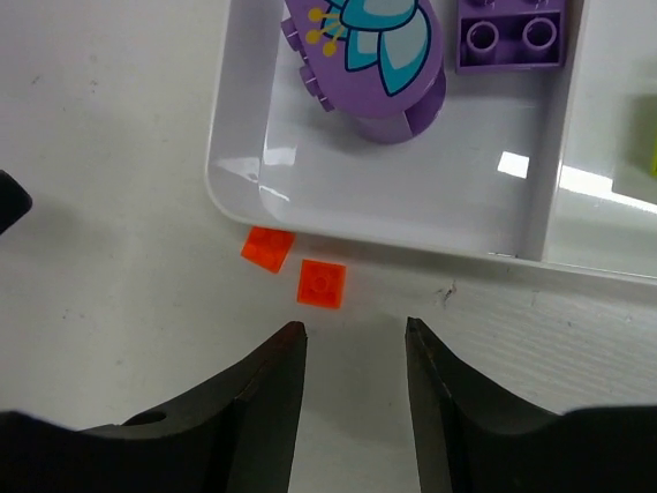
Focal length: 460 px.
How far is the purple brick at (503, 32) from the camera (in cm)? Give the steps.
Physical size ≈ 3.1 cm
Opposite edges: (458, 32), (564, 32)
Size in the image = 564 - 458 = 106 px
Depth = focal length * physical size / size in the image = 460 * 3.1 / 106 = 13.5 cm
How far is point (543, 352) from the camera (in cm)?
15.7
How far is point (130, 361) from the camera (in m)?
0.187
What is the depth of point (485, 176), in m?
0.157
